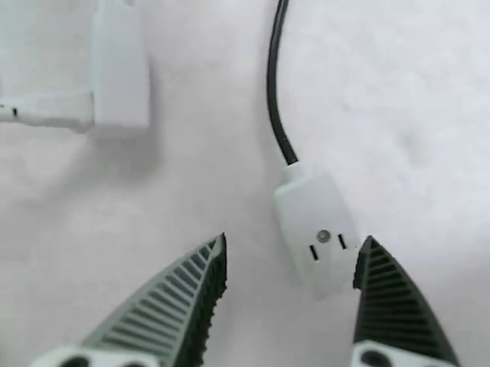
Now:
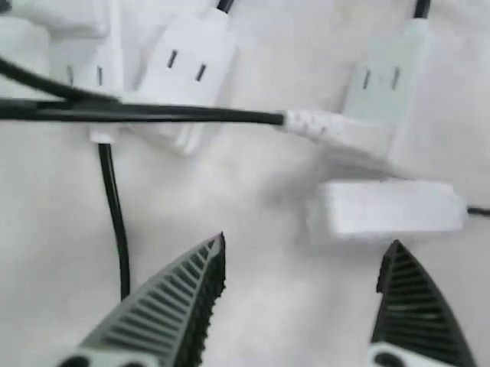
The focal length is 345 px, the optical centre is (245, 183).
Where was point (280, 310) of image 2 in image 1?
[114, 280]
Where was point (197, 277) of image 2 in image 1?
on the gripper
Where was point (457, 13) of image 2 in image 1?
out of view
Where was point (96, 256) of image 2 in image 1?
out of view
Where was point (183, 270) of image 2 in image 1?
on the gripper
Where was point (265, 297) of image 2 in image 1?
[97, 273]
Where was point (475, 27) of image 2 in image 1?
out of view
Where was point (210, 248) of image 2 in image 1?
on the gripper
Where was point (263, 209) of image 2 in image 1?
[69, 195]
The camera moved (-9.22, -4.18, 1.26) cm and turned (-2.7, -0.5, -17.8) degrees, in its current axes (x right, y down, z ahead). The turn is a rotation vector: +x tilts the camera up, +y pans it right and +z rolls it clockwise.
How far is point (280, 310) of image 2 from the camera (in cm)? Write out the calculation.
Same point in image 1: (114, 280)
Lens distortion: small
With the camera's turn undone = (114, 280) rotated by (2.7, 0.5, 17.8) degrees = (98, 219)
Disparity in x = 98 - 280 = -182 px
Pixels from centre = 98 - 245 = -147 px
Depth = (focal length · move right - pixels from centre · move ahead) / disparity = (345 · (-9.22) - (-147) · 1.26) / (-182) = (-3180.9 - (-185.22)) / (-182) = -2995.68 / (-182) = 16.5 cm
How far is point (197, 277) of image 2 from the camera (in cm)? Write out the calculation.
Same point in image 1: it moves with the camera, so can't triangulate
Estimated depth ≈ 10.5 cm
